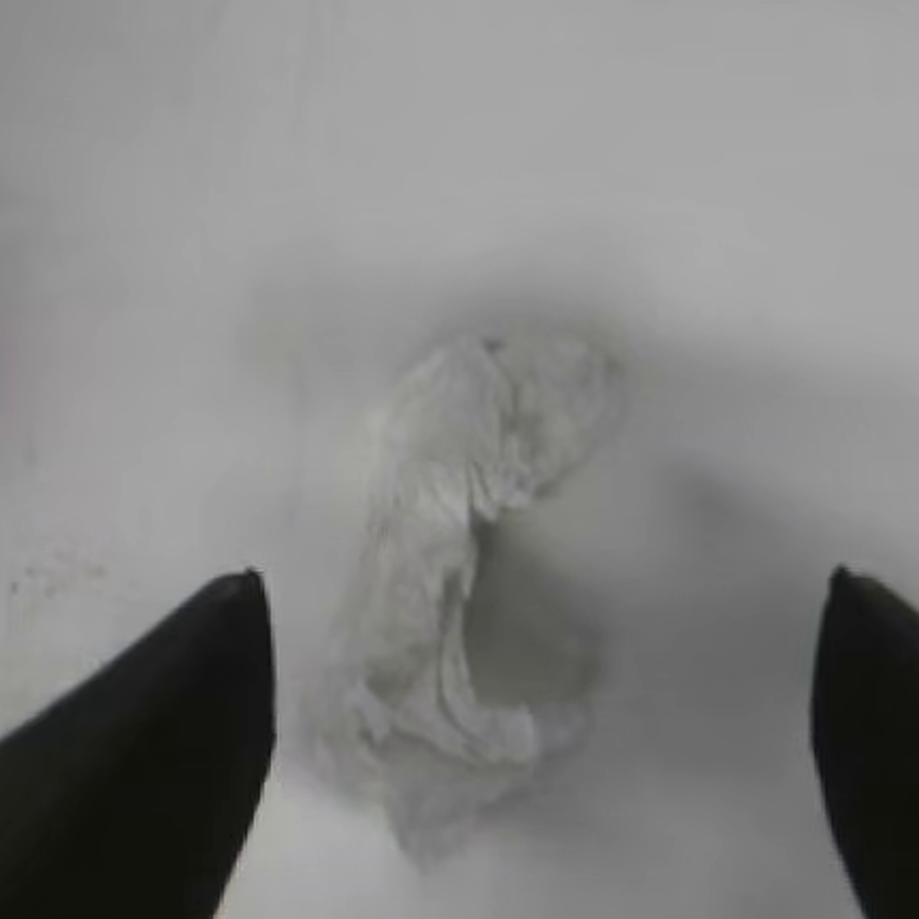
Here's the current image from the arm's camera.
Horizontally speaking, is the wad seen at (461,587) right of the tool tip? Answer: No
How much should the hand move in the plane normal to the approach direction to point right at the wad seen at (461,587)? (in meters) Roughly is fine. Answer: Left by 0.02 meters; down by 0.05 meters
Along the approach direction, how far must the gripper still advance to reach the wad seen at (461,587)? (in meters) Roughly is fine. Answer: About 0.09 meters
